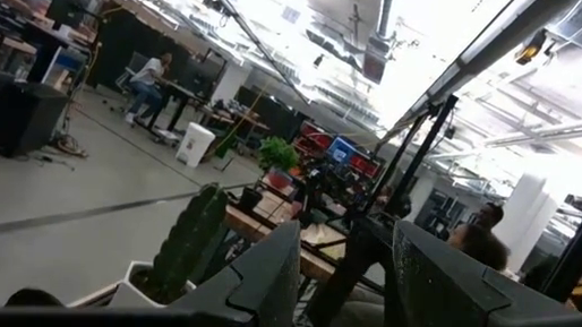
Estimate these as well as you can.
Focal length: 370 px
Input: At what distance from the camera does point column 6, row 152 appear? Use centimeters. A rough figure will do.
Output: It's about 329 cm away.
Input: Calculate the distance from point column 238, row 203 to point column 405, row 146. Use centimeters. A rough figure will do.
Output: Around 130 cm, point to point.
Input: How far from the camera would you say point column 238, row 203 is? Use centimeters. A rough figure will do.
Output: I'd estimate 205 cm.
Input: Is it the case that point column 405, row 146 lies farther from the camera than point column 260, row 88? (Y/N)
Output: N.
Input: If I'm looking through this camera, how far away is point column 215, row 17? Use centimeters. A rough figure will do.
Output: Maybe 575 cm.
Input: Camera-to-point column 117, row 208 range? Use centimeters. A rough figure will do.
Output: Close to 336 cm.
